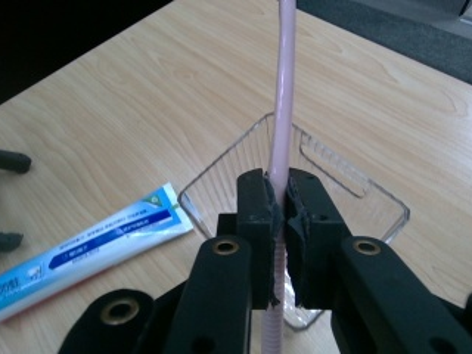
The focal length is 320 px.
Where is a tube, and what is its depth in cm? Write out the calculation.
Pixel: (151, 221)
Opposite edges: (53, 248), (71, 284)
Span in pixels = sqrt((71 - 53)^2 + (284 - 248)^2) = 40 px
Actual span ≈ 3.5 cm
Depth = focal length * actual span / span in pixels = 320 * 3.5 / 40 = 28.0 cm
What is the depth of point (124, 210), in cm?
30.5
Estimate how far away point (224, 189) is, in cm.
23.7
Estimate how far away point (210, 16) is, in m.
0.491
